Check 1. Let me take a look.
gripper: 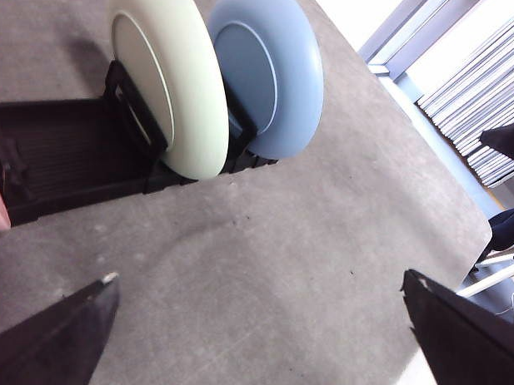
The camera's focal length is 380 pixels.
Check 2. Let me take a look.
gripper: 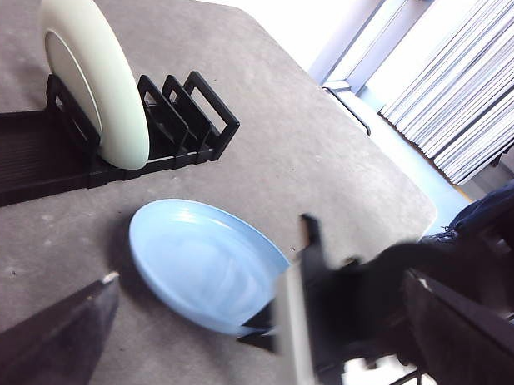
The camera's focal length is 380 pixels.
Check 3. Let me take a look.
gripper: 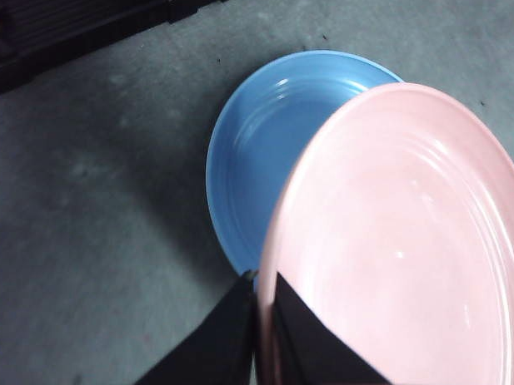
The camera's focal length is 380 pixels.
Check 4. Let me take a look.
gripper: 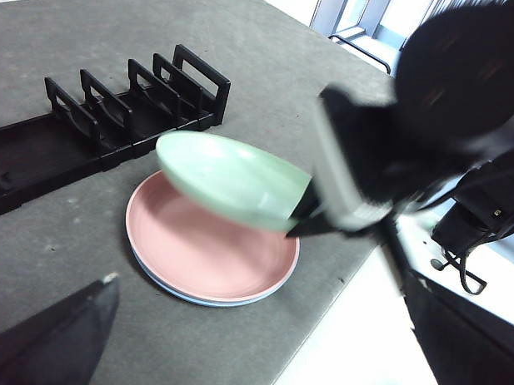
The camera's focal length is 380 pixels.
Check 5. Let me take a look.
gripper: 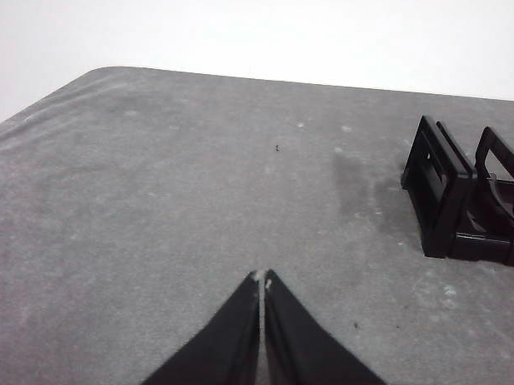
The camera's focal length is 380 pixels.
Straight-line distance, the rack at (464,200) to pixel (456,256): 57 mm.
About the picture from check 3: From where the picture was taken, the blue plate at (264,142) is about 281 mm away.
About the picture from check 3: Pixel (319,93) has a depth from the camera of 295 mm.
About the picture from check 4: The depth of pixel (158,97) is 609 mm.
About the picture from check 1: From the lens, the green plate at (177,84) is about 282 mm away.
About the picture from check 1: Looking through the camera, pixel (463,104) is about 3281 mm away.
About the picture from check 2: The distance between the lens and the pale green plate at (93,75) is 339 mm.
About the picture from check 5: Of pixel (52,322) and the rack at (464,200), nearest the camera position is pixel (52,322).
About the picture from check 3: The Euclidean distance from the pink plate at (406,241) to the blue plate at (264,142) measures 127 mm.
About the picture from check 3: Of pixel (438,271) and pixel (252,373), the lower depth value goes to pixel (252,373).
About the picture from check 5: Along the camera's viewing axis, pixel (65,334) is 238 mm out.
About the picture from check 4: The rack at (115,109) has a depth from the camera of 543 mm.
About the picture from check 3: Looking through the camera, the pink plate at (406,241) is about 199 mm away.
